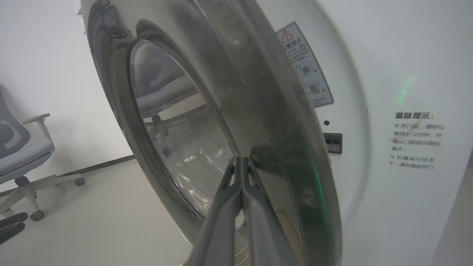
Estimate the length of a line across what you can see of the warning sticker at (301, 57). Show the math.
Physical size: about 8.4 cm
Endpoints: (284, 26), (327, 105)
Apparent size = sqrt((327 - 284)^2 + (105 - 26)^2) = 90 px
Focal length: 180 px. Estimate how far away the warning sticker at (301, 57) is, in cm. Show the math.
Distance = focal length * physical size / apparent size = 180 * 8.4 / 90 = 16.8 cm
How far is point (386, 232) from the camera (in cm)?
18.2
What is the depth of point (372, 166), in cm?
16.1
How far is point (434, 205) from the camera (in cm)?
14.5
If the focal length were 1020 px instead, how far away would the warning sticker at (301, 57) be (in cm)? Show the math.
Distance = focal length * physical size / apparent size = 1020 * 8.4 / 90 = 95.2 cm
